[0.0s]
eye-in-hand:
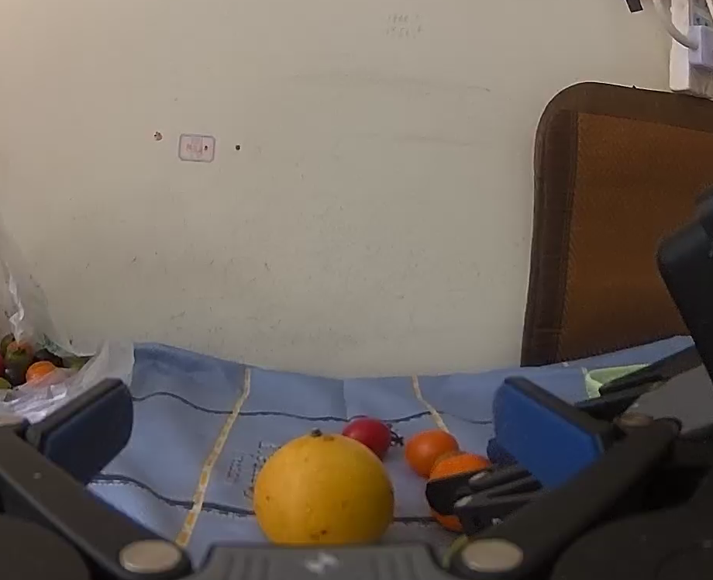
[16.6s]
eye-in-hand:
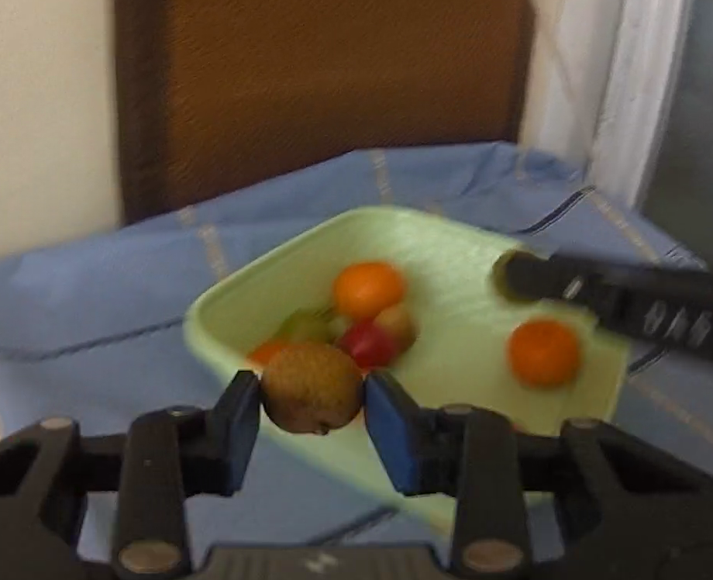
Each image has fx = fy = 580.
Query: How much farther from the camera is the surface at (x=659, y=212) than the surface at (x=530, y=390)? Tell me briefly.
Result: Approximately 23.9 cm.
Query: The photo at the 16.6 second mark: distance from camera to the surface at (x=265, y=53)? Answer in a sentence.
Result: The depth is 36.7 cm.
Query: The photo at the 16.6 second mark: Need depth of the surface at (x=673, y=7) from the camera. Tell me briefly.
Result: 42.8 cm or so.
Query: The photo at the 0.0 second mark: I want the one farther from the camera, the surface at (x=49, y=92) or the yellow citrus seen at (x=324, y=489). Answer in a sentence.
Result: I think the surface at (x=49, y=92).
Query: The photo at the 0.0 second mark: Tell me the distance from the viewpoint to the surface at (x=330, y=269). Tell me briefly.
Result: Approximately 54.9 cm.
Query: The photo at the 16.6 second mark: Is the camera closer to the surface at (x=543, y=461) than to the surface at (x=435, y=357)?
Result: Yes.
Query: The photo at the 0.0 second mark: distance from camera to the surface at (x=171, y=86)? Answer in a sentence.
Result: The surface at (x=171, y=86) sits about 51.2 cm away.
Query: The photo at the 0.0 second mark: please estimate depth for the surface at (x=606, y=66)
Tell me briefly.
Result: Looks like 53.7 cm.
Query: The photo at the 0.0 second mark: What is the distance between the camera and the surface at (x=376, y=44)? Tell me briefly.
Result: About 52.0 cm from the camera.
